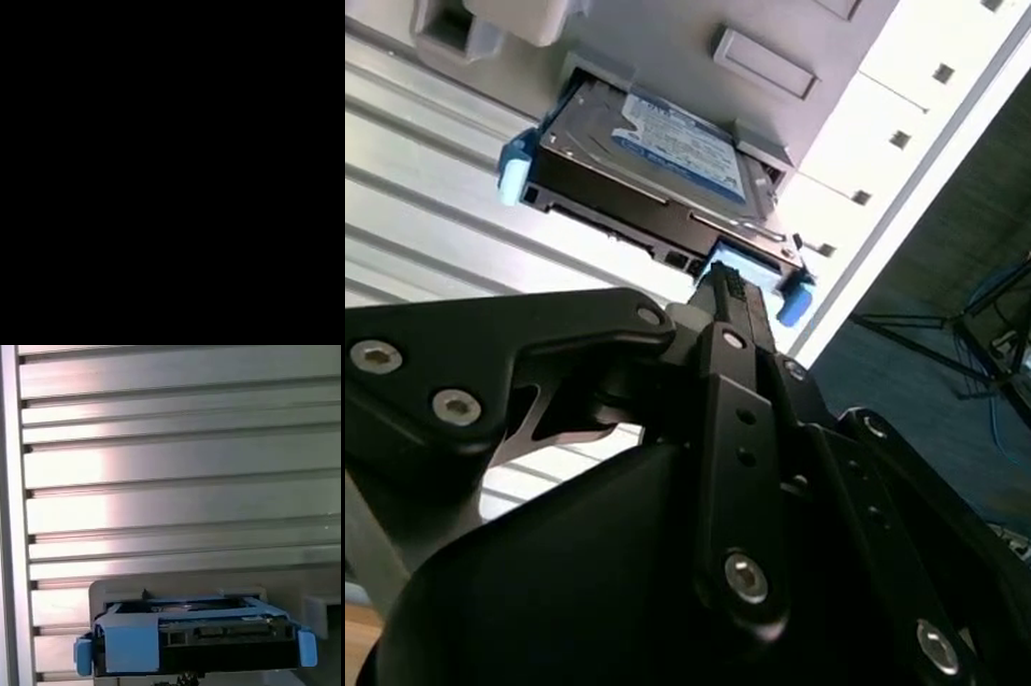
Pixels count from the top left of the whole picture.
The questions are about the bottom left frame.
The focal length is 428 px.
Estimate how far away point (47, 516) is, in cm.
37.1
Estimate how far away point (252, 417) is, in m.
0.364
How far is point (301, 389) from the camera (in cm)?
36.2
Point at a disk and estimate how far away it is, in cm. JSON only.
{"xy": [195, 635], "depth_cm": 21.0}
